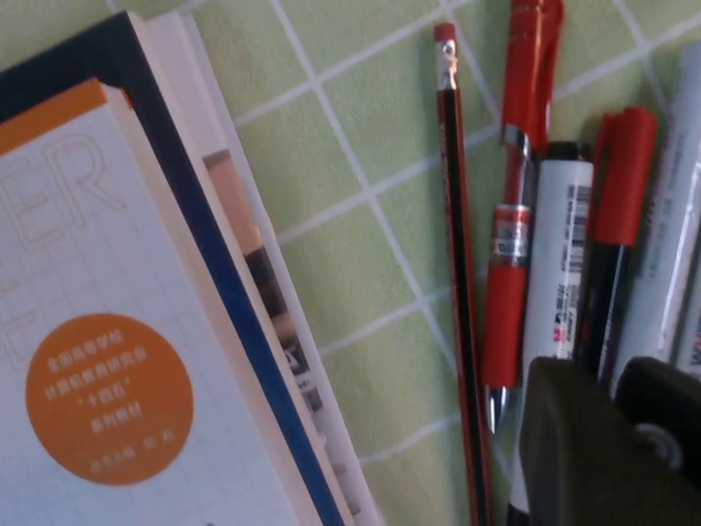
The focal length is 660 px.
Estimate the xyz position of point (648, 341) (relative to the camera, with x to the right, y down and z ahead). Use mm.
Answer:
(94, 21, 205)

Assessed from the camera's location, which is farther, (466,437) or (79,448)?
(466,437)

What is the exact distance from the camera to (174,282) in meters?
0.19

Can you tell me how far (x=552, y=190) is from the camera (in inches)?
8.01

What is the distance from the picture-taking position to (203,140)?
219 millimetres

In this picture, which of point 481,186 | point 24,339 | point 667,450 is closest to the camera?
point 667,450

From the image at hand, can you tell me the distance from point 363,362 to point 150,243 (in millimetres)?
81

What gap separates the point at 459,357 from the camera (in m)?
0.22

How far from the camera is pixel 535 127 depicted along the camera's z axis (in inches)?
8.13

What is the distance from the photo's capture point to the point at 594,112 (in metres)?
0.21

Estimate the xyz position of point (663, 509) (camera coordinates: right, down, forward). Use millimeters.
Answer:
(33, 25, 69)

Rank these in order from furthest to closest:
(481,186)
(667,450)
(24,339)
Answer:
(481,186), (24,339), (667,450)

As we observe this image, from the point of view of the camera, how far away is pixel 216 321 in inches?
7.63

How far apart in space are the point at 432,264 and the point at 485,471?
0.232ft

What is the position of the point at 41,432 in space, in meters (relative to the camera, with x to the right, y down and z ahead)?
(-0.090, 0.048, 0.199)

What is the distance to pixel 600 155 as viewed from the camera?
20.9 centimetres

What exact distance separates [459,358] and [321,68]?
106 mm

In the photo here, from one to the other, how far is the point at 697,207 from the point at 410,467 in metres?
0.12

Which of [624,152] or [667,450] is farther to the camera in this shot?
[624,152]

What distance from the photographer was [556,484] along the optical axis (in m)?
0.08

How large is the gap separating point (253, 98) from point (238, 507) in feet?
0.43

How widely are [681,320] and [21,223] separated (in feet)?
0.66
